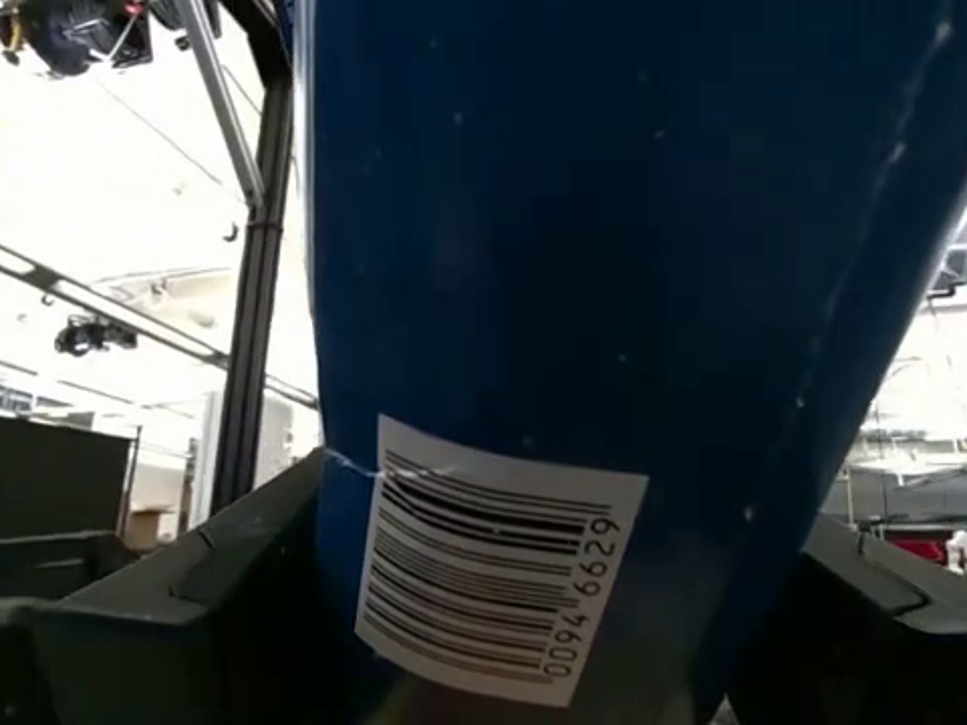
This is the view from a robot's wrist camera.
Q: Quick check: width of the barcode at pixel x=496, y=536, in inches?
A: 1.0 in
